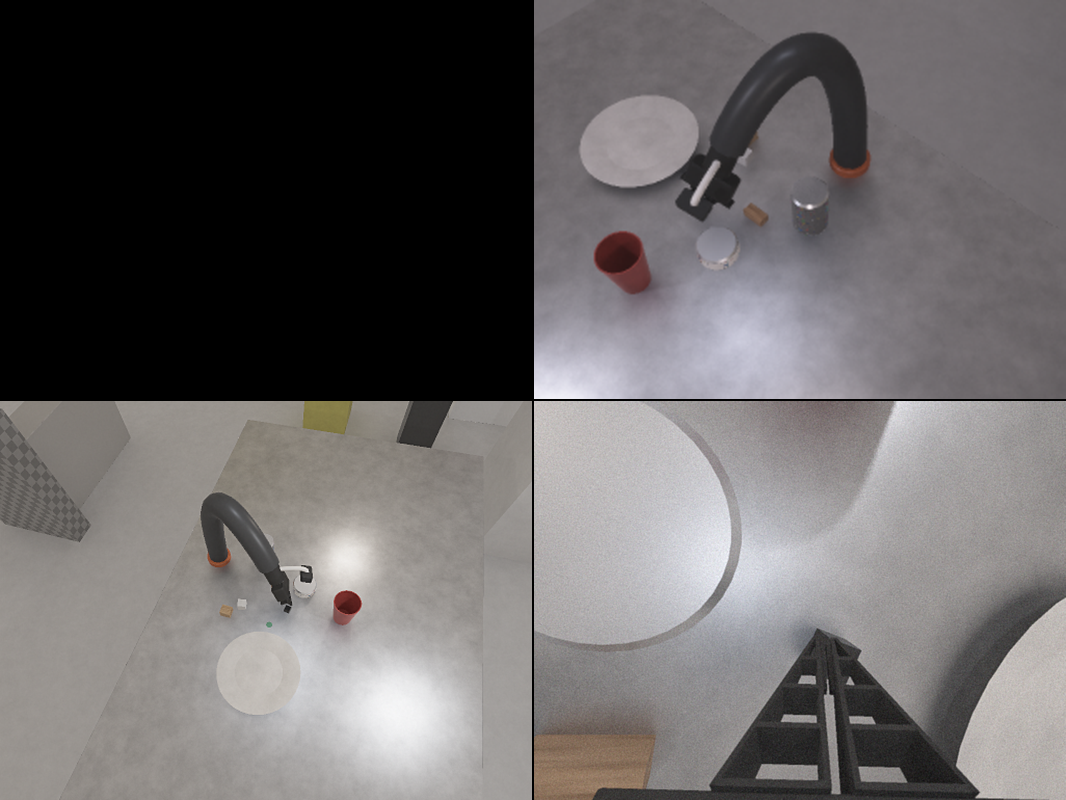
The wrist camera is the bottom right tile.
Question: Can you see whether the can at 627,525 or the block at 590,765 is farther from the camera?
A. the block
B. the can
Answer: A.

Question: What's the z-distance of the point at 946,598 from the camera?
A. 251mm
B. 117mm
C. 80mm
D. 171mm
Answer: D.

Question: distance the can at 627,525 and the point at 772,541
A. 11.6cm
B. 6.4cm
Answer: B.

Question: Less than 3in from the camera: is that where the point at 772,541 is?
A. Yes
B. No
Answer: B.

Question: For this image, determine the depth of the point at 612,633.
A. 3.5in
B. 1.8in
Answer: A.

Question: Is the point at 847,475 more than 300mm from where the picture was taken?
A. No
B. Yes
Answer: A.

